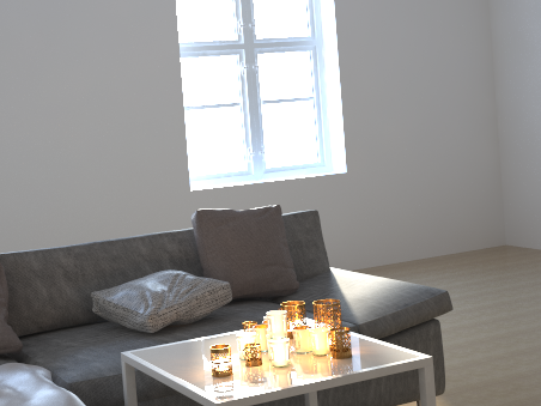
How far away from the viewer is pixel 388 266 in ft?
25.0

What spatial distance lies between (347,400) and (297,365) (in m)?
0.89

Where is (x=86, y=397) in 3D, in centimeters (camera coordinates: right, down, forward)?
(-58, 61, 342)

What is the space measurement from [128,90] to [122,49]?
10.3 inches

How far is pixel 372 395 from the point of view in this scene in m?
3.94

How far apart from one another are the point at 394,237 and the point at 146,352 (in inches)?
179

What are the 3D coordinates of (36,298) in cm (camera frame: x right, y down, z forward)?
(-91, 37, 413)

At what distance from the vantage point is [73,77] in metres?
6.52

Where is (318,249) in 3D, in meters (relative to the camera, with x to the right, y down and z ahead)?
(0.21, 0.20, 4.73)

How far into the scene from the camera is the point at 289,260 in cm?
449

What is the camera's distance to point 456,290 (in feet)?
21.6

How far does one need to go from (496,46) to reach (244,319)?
4.68m

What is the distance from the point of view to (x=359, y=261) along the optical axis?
7.58 metres

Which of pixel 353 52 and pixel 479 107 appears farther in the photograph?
pixel 479 107

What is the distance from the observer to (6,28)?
6312 mm

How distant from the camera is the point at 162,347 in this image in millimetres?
3391

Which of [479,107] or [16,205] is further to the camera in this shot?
[479,107]

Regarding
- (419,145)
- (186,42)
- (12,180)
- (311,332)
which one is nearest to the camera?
(311,332)

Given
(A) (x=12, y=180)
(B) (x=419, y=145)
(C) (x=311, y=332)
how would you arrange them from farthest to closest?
(B) (x=419, y=145) → (A) (x=12, y=180) → (C) (x=311, y=332)

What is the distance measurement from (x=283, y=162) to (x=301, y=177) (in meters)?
0.27

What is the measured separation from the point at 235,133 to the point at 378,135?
1050 mm

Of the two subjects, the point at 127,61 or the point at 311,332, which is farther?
the point at 127,61

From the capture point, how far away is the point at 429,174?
7.82m
